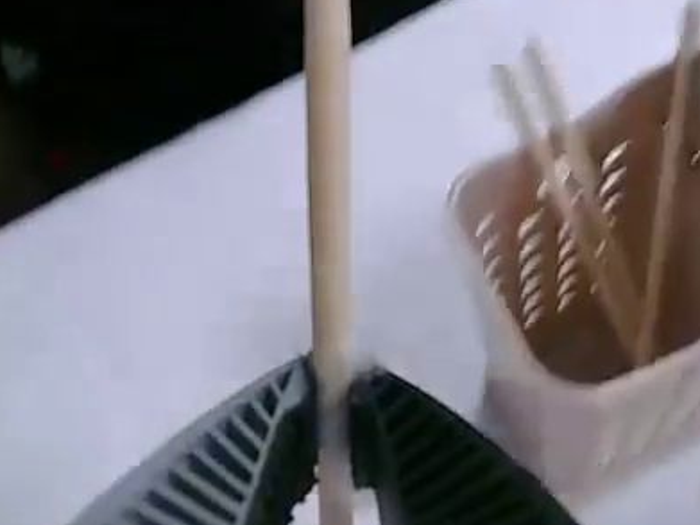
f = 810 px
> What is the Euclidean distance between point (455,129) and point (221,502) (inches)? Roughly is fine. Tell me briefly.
roughly 13 inches
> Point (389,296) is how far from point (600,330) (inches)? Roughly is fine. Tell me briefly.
Around 4 inches.
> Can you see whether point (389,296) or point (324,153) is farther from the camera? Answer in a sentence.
That's point (389,296).
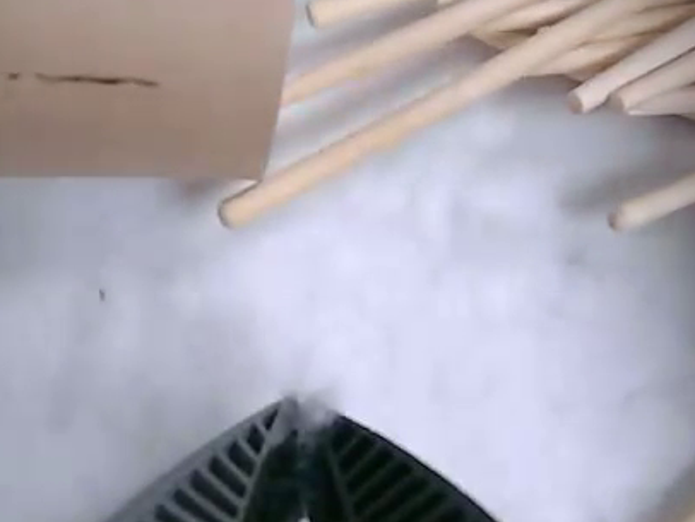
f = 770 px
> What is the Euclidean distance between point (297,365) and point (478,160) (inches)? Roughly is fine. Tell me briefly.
roughly 2 inches
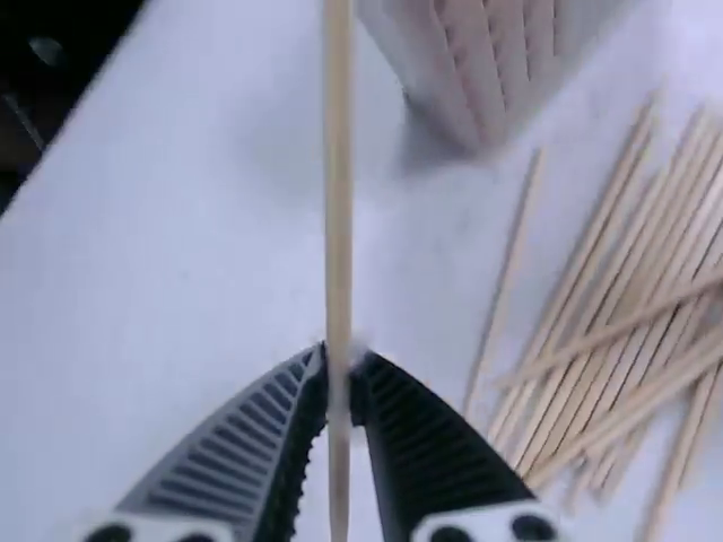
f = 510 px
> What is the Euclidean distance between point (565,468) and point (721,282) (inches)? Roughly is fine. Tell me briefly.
roughly 4 inches
